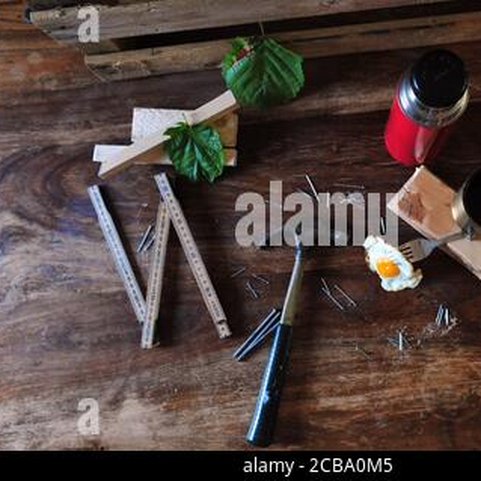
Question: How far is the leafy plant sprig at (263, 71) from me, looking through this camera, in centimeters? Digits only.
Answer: 114.6

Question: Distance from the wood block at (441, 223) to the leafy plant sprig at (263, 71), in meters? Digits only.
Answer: 0.298

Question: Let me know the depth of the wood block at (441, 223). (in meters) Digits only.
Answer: 1.134

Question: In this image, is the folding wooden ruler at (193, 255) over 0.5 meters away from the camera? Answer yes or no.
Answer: Yes

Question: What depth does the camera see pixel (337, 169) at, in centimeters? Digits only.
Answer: 117.7

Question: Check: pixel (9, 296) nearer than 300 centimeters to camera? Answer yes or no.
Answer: Yes

